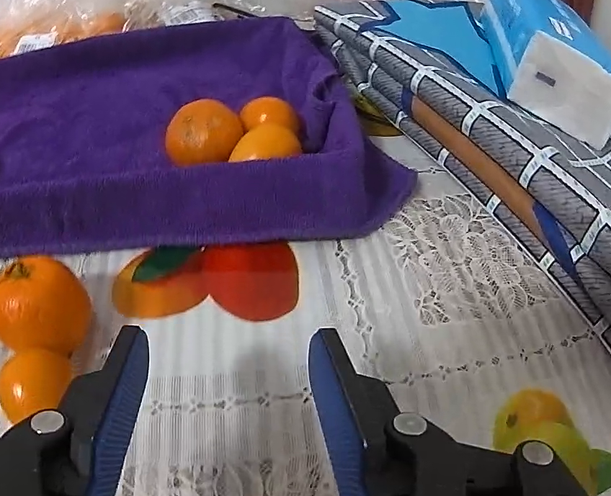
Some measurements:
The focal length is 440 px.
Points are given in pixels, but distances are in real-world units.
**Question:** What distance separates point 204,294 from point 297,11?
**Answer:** 28.4 cm

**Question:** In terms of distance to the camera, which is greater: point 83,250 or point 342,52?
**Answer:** point 342,52

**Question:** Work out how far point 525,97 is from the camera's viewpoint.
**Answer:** 25.4 cm

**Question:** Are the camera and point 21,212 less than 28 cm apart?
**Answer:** yes

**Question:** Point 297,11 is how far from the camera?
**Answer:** 35.2 cm

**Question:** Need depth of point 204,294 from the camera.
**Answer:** 18.6 cm

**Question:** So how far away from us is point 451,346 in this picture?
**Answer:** 17.2 cm

